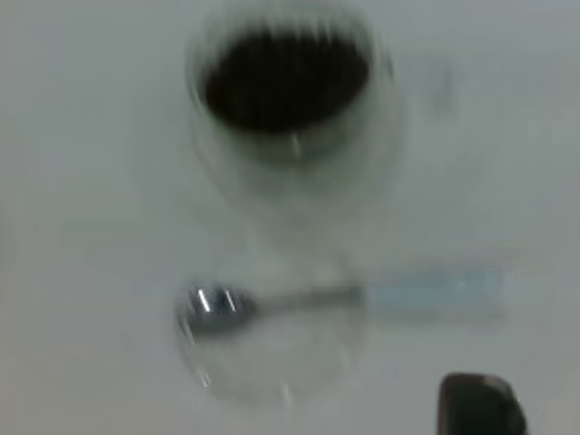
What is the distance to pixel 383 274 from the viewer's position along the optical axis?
0.508 metres

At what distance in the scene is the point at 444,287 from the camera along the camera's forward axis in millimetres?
502

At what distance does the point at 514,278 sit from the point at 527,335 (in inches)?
1.10

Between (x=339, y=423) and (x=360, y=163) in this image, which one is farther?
(x=360, y=163)

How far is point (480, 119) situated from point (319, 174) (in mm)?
87

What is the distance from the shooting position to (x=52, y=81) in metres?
0.587

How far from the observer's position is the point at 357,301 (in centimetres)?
50.4

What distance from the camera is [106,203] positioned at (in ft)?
1.787

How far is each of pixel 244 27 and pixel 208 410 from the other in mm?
176

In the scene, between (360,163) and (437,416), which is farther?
(360,163)

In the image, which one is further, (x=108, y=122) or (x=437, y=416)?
(x=108, y=122)

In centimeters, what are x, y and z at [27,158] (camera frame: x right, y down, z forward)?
(-13.6, -3.1, 56.4)

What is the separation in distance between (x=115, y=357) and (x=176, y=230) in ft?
0.226

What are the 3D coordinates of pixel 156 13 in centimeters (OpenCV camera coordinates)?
(-7.5, -11.4, 60.3)

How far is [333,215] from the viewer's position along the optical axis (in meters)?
0.527

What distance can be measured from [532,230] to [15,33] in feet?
1.000

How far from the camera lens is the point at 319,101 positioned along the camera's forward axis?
0.488m

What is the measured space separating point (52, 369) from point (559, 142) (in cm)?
26.4

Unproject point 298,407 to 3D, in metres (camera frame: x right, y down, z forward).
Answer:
(0.003, 0.083, 0.483)

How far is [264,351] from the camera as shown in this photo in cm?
49.7

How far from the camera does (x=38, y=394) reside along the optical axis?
499mm
